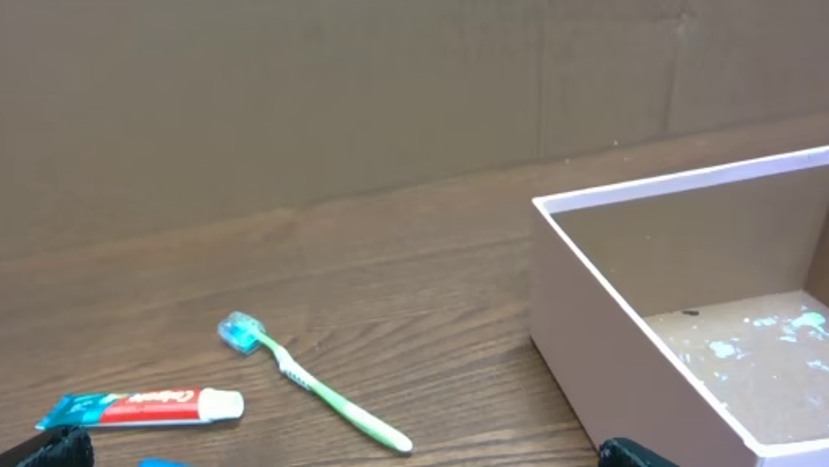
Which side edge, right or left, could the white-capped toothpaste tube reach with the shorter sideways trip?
Left.

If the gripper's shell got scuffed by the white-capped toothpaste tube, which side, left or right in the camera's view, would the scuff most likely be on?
Left.

